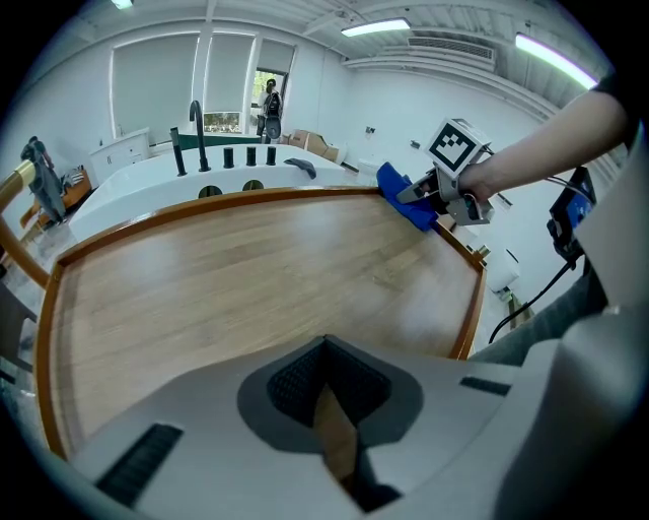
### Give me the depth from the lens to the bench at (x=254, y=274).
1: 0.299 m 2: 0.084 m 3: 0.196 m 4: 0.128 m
4

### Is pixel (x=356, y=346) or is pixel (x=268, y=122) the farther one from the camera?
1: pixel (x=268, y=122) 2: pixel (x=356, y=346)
1

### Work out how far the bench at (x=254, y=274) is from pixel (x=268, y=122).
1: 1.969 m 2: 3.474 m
2

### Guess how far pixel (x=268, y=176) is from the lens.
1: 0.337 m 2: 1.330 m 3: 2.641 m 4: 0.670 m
4

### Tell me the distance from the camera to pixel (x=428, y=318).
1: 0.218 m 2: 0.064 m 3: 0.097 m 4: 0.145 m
4

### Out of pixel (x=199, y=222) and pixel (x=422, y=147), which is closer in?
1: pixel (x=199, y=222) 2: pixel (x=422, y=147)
1

